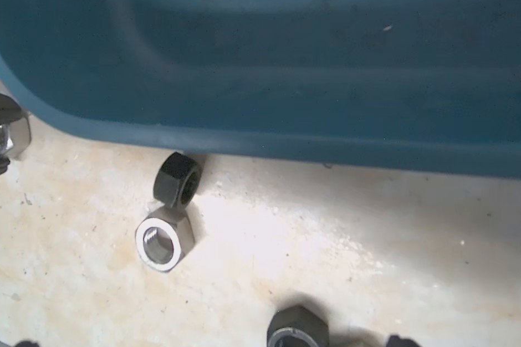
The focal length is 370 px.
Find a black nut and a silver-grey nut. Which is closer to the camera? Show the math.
Black nut: at (295, 328), depth: about 14.9 cm
Silver-grey nut: at (165, 234), depth: about 17.6 cm
Compare the depths: 14.9 < 17.6
Answer: black nut
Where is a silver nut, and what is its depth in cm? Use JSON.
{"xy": [7, 139], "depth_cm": 20.0}
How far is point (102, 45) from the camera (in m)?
0.15
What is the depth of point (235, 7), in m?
0.15
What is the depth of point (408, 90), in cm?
12.4
